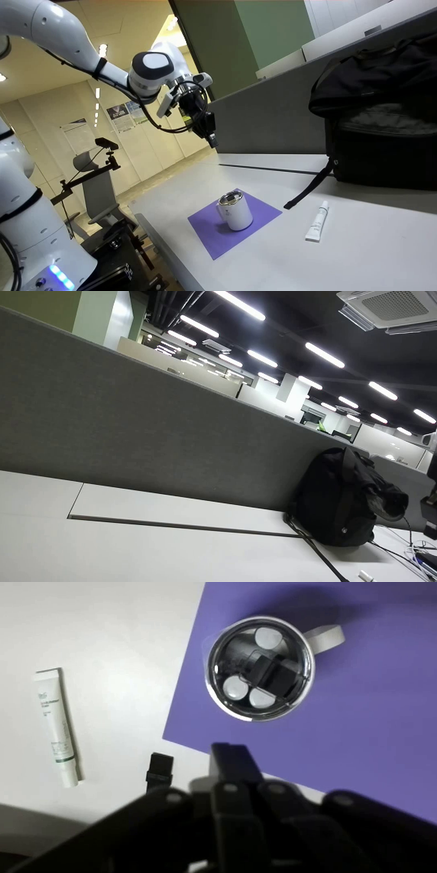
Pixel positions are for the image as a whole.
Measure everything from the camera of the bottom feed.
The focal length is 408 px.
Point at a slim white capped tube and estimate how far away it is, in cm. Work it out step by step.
Location: (56, 726)
Edges: (45, 671), (67, 787)
Size in the image = sqrt((67 - 45)^2 + (787 - 671)^2) = 118 px
True size ≈ 14.3 cm
Depth = focal length * true size / size in the image = 408 * 14.3 / 118 = 49.4 cm
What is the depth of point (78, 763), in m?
0.511
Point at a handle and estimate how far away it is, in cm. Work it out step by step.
Location: (325, 639)
Edges: (309, 643), (342, 631)
Size in the image = sqrt((342 - 309)^2 + (643 - 631)^2) = 35 px
True size ≈ 2.9 cm
Depth = focal length * true size / size in the image = 408 * 2.9 / 35 = 33.8 cm
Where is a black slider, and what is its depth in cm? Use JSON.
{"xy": [279, 676], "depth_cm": 33.2}
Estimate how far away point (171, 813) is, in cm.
11.3
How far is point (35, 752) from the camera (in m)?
0.521
